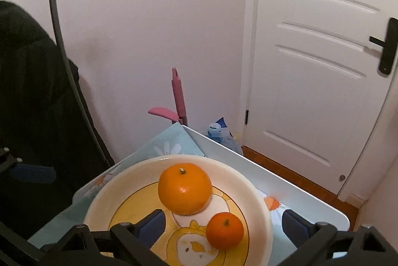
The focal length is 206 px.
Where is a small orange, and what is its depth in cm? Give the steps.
Location: (225, 230)
Edges: (206, 237), (242, 224)
Span in the image = sqrt((242 - 206)^2 + (237 - 224)^2) = 38 px
True span ≈ 3.8 cm
Distance = focal length * true span / span in the image = 206 * 3.8 / 38 = 20.6 cm
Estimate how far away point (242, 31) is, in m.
0.966
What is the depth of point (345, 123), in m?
0.914
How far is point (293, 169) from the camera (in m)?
1.331
